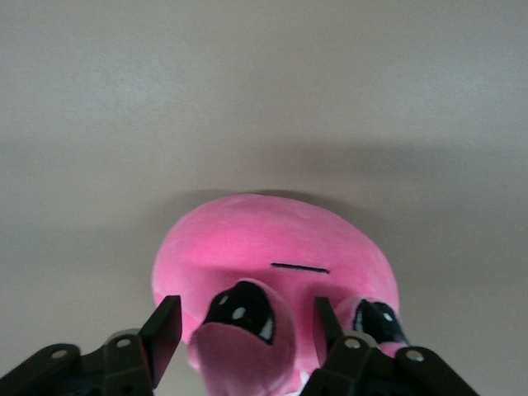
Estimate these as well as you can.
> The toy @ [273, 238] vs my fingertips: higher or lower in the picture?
higher
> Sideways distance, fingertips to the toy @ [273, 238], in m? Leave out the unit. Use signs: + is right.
0.014
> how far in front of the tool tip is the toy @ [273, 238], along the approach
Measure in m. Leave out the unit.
0.029
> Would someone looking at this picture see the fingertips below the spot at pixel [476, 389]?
no
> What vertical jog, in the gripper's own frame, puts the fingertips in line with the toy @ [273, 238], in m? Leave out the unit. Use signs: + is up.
0.038
